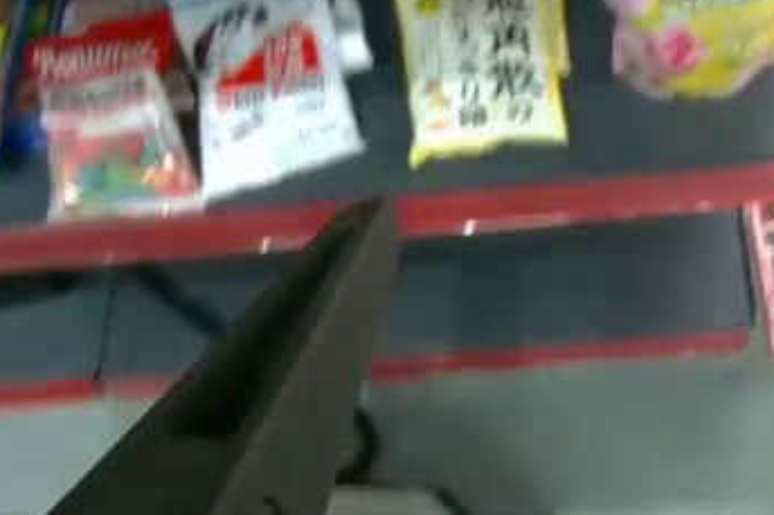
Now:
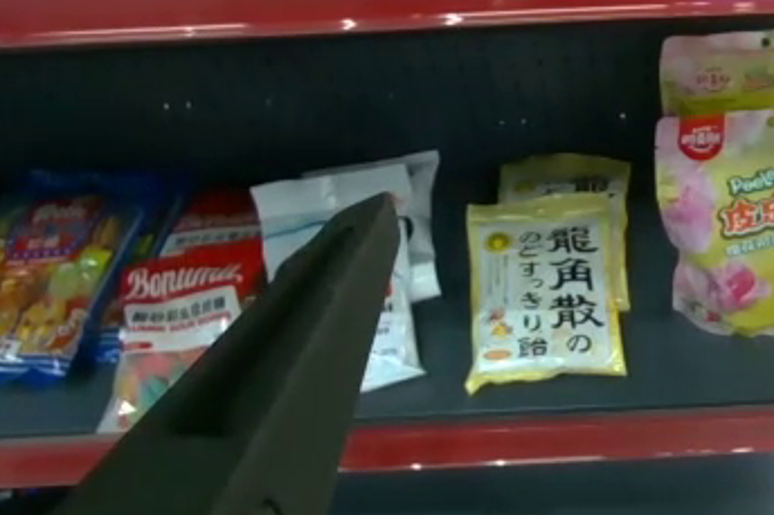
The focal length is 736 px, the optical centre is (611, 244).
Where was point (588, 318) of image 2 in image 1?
[527, 85]
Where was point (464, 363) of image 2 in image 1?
[406, 133]
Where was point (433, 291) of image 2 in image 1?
[364, 63]
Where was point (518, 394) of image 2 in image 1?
[463, 166]
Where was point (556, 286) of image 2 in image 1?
[492, 52]
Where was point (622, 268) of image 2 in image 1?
[560, 28]
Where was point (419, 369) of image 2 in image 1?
[361, 144]
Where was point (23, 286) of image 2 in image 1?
out of view
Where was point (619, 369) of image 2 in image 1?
[562, 137]
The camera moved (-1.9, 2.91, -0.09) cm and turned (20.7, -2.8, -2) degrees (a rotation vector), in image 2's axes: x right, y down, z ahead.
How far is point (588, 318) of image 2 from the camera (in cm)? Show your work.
In image 1: (527, 85)
Lens distortion: small
Corrected for the turn = (527, 85) rotated by (-20.7, 2.8, 2) degrees = (565, 352)
Parallax in y = 352 - 318 = 34 px
Pixels from centre = 352 - 244 = 108 px
Depth = (focal length · move down - pixels from centre · move ahead) / parallax = (736 · 2.91 - 108 · (-0.09)) / 34 = (2141.76 - (-9.72)) / 34 = 2151.48 / 34 = 63.3 cm
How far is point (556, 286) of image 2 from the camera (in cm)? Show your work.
In image 1: (492, 52)
Lens distortion: small
Corrected for the turn = (492, 52) rotated by (-20.7, 2.8, 2) degrees = (534, 319)
Parallax in y = 319 - 286 = 33 px
Pixels from centre = 319 - 244 = 75 px
Depth = (focal length · move down - pixels from centre · move ahead) / parallax = (736 · 2.91 - 75 · (-0.09)) / 33 = (2141.76 - (-6.75)) / 33 = 2148.51 / 33 = 65.1 cm
